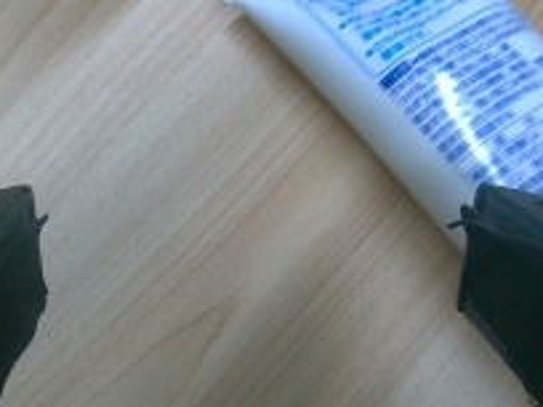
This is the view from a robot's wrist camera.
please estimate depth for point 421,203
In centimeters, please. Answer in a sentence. Measured from the camera, point 421,203 is 14cm away.
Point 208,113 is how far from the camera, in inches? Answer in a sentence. The camera sees point 208,113 at a depth of 6in.
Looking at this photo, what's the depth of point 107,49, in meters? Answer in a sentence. The z-distance from the camera to point 107,49 is 0.16m.
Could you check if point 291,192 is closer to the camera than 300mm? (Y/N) Y
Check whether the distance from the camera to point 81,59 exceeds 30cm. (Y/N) N
